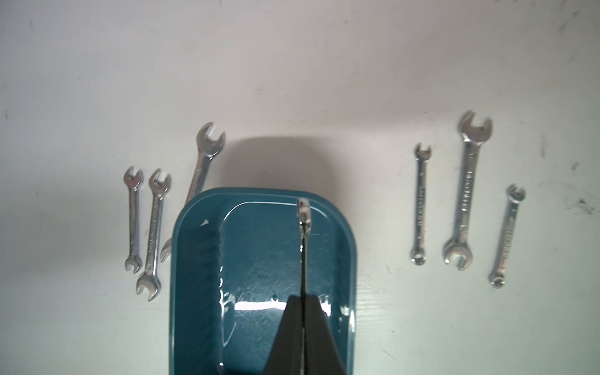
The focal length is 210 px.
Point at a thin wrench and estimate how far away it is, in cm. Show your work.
Pixel: (132, 180)
Edge pixels: (133, 166), (133, 272)
Size in the image = 272 - 166 = 106 px
True size ≈ 12.7 cm
Distance from the camera = focal length × true size / size in the image = 210 × 12.7 / 106 = 25.2 cm
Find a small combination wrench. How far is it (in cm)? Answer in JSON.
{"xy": [515, 193], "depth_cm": 21.7}
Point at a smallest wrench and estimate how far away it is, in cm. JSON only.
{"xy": [423, 154], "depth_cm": 22.7}
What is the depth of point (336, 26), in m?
0.23
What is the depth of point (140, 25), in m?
0.26
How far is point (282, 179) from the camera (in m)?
0.24
